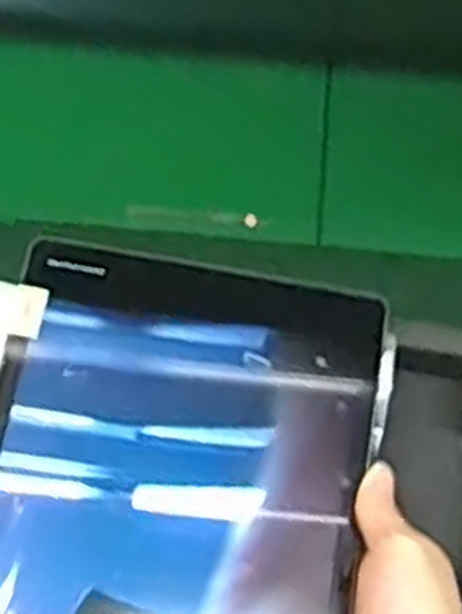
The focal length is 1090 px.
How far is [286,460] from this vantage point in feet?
1.529

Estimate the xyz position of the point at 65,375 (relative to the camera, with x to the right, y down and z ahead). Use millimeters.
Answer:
(-73, 30, 476)

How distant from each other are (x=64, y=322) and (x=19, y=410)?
0.047m

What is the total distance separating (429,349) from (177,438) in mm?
128

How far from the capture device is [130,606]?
43.5 cm

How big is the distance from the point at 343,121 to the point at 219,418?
0.243 meters

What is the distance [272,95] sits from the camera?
646mm

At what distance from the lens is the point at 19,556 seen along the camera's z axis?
438 millimetres

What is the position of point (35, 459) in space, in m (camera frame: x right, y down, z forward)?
(-0.084, 0.065, 0.458)

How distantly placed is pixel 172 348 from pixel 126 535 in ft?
0.290

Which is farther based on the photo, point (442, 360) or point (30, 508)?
point (442, 360)

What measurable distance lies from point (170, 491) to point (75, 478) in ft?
0.135

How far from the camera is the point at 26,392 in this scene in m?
0.472

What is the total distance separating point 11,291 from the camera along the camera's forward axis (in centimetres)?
49.5

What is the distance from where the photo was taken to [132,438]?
468mm

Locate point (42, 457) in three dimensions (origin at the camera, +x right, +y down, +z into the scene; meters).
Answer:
(-0.081, 0.065, 0.459)

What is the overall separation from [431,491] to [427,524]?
0.054 ft

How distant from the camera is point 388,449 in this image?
1.612 feet

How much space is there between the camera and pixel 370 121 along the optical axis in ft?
2.142
